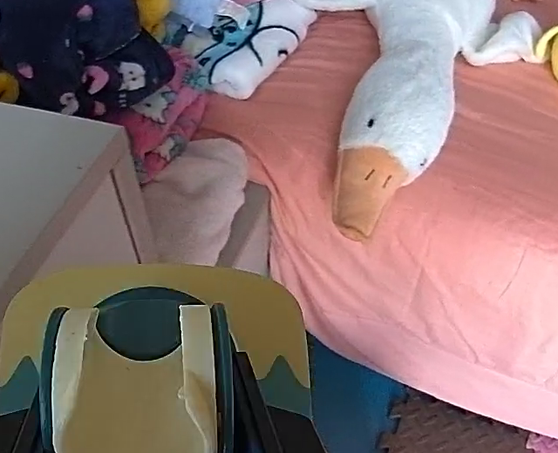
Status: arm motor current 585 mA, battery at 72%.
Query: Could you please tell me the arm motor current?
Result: It's 585 mA.
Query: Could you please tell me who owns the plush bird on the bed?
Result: Sorry, the photo can't tell me that.
Query: How far into the scene is the pink bed at pixel (541, 194), counting from the camera? Answer in a sentence.
Result: In camera coordinates, the pink bed at pixel (541, 194) has a depth of 680 mm.
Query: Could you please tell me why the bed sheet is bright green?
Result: It's actually pink, not green.
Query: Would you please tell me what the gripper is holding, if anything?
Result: The gripper doesn't appear to be holding anything.
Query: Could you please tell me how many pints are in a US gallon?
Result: There are 8 US pints in a US gallon.
Query: What's the camera depth reading for the spot at pixel (294, 37)? Answer in a sentence.
Result: The depth of the spot at pixel (294, 37) is 816 mm.
